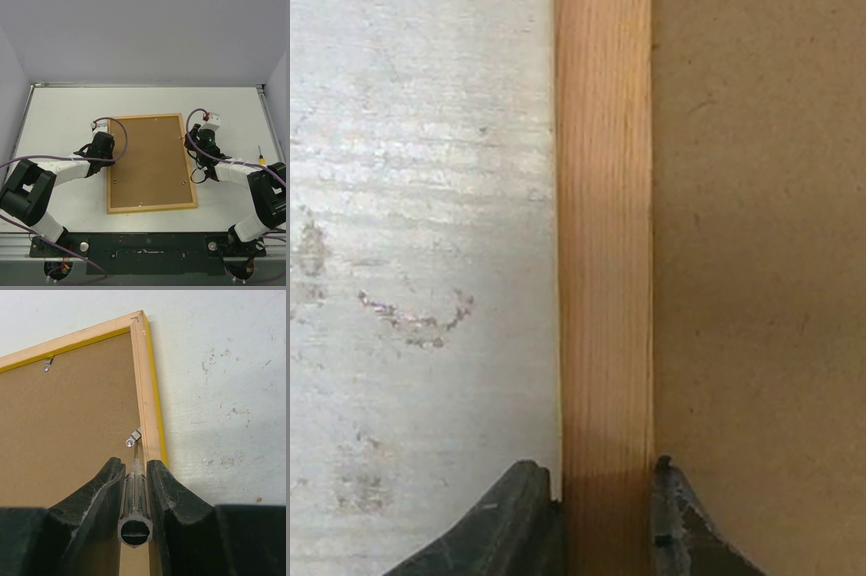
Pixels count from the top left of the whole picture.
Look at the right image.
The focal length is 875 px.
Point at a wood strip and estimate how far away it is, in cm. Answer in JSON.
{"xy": [603, 192], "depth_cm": 14.0}
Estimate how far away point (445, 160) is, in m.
0.150
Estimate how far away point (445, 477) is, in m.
0.158
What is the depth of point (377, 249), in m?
0.151
